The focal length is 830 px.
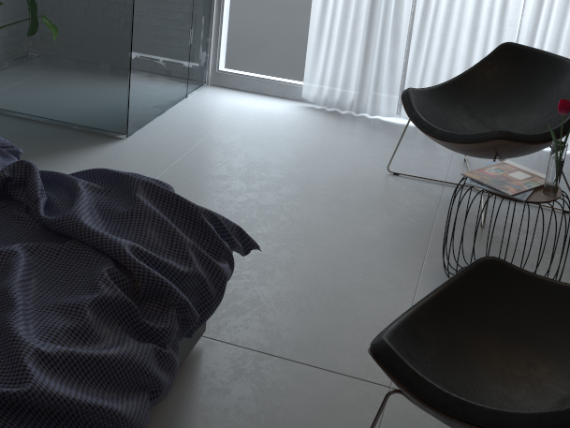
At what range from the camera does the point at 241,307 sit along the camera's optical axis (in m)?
2.99

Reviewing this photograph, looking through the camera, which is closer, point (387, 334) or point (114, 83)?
point (387, 334)

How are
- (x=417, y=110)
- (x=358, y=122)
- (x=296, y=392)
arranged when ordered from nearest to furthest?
(x=296, y=392) < (x=417, y=110) < (x=358, y=122)

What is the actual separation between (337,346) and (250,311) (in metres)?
0.34

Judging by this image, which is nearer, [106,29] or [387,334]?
[387,334]

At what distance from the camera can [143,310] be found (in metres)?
2.01

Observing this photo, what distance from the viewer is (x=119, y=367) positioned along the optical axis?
181 cm

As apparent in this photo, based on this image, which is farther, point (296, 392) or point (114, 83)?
point (114, 83)

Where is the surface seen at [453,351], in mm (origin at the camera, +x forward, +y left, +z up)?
(2337, -453, -365)

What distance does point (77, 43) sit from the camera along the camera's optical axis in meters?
4.23

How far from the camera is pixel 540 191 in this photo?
311 cm

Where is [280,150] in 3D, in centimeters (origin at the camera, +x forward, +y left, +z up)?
(444, 2, 34)

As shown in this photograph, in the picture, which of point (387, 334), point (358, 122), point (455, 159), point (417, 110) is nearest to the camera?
point (387, 334)

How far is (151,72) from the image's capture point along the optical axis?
176 inches

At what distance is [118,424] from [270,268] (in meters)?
1.55

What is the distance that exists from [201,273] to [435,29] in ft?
10.3

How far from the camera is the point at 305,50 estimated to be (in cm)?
520

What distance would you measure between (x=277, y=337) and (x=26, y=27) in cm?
241

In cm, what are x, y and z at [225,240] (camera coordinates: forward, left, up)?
(238, 17, -7)

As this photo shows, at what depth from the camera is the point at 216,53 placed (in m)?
5.32

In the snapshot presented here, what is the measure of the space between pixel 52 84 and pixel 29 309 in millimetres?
2760

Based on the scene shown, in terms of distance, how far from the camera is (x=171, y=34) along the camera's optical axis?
4.63 meters

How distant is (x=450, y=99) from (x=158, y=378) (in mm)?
2791
